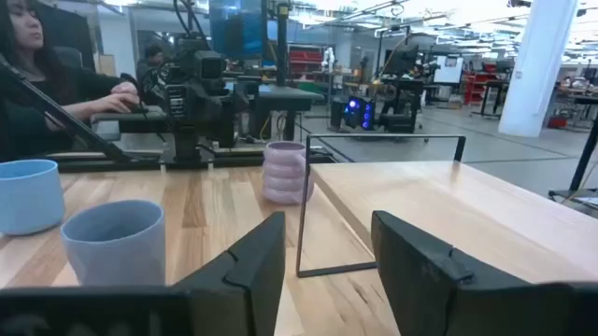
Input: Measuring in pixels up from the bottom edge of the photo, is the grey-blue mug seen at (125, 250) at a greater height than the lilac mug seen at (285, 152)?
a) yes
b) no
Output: b)
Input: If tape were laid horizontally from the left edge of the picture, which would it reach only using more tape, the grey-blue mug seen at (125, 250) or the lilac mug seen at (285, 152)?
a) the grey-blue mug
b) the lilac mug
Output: b)
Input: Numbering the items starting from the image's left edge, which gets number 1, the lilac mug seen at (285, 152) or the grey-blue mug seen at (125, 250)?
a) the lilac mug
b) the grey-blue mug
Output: b)
